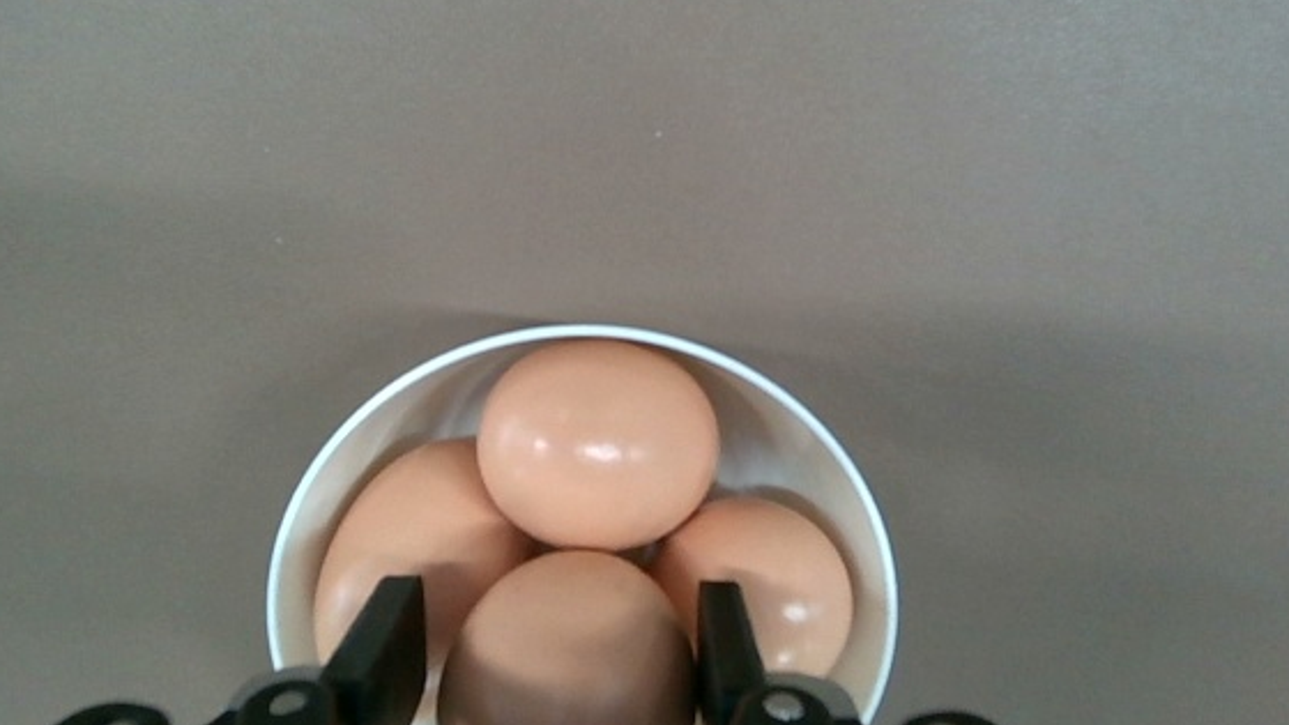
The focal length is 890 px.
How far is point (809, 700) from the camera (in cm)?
11.5
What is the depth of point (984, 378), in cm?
20.8
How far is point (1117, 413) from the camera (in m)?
0.210
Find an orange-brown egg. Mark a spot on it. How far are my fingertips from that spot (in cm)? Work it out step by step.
Where the fingertips would meet: at (561, 627), depth ≈ 16.4 cm
Orange-brown egg: at (756, 542), depth ≈ 16.7 cm
Ahead = object depth − fingertip depth = 16.7 − 16.4 = 0.3 cm
Right of the fingertips ≈ 3.6 cm
Down from the fingertips ≈ -1.5 cm
Straight-line distance = √(ahead² + right² + down²) = √(0.3² + 3.6² + (-1.5)²) = 3.9 cm
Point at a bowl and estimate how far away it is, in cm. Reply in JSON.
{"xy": [781, 454], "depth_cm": 18.1}
